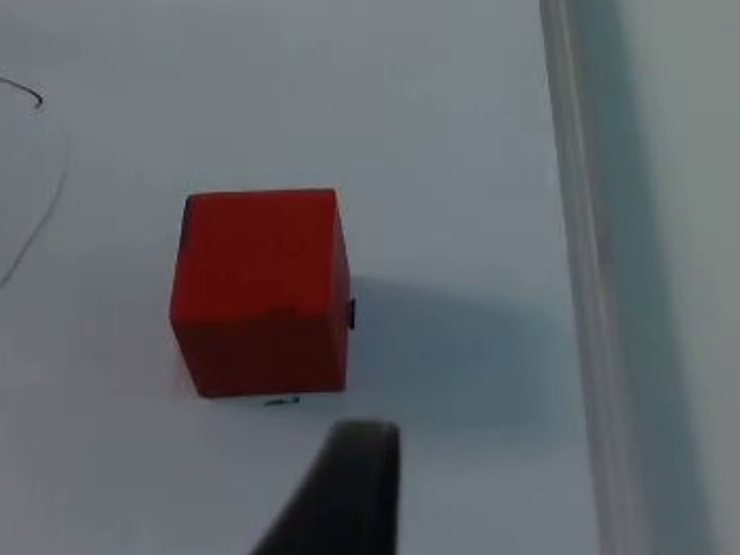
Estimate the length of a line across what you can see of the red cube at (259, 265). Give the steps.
Real size ≈ 6.7 cm
Edges: (257, 193), (264, 395)
Apparent size = √((264 - 257)² + (395 - 193)²) = 202 px
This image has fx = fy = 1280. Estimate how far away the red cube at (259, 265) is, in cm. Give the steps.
Depth = focal length × real size / apparent size = 1280 × 6.7 / 202 = 42.5 cm
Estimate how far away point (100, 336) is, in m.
0.449
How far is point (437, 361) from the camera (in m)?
0.433
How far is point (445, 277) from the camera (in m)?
0.455
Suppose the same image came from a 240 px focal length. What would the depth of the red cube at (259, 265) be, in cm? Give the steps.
Depth = focal length × real size / apparent size = 240 × 6.7 / 202 = 8.0 cm
